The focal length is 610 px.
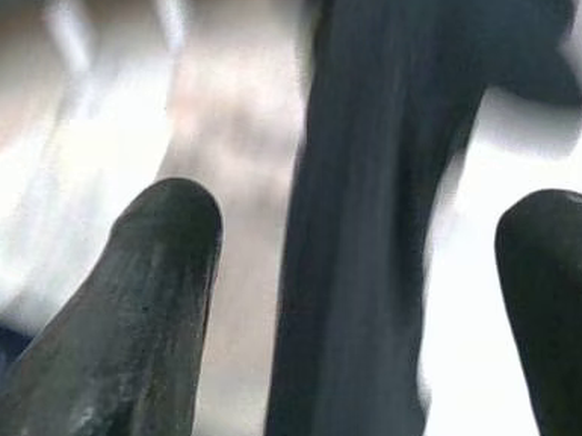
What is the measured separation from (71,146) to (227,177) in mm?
277

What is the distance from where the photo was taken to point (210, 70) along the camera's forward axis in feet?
3.538

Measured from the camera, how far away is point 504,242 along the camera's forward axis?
0.100 m

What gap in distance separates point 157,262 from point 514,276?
55mm

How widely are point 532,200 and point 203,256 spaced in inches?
2.10

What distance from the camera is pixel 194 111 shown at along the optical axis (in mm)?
1030

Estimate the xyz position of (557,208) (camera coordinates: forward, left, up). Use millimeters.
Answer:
(90, -40, 1)

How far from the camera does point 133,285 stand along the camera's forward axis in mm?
69

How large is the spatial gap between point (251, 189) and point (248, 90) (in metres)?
0.211

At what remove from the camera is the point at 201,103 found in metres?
1.037

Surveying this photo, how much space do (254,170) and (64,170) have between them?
309 mm

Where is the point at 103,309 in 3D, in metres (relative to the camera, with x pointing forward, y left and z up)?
(0.065, 0.020, -0.010)

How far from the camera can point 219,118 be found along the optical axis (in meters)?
1.014

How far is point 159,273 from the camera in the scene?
0.072 m

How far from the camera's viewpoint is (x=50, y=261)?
89.6 centimetres

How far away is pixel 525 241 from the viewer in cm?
9.0

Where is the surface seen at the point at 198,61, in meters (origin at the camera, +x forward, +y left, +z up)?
(1.093, 0.166, 0.283)
